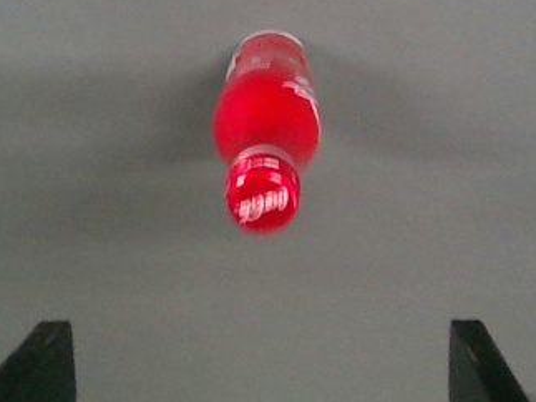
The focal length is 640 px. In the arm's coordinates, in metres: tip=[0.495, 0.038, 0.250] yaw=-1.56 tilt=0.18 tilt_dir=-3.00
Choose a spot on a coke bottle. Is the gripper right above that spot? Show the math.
Coke bottle: pixel (248, 123)
Going straight down, the gripper lands at: (261, 216)
Error right in the picture ≈ -0.006 m
Error up in the picture ≈ 0.017 m
Picture right, in the arm's axes = (cos(yaw), sin(yaw)) = (cos(-1.56), sin(-1.56)) = (0.011, -1.000)
Picture up, in the arm's axes = (-sin(yaw), cos(yaw)) = (1.000, 0.011)
Move = error right × picture right + error up × picture up = -0.006 × (0.011, -1.000) + 0.017 × (1.000, 0.011) = (0.017, 0.006) m
Target = tip + move = (0.495, 0.038) + (0.017, 0.006) = (0.512, 0.044) m
Length of the move = √(0.017² + 0.006²) = 0.018 m
Lined up (within 0.02 m)? 0.018 < 0.02, so yes
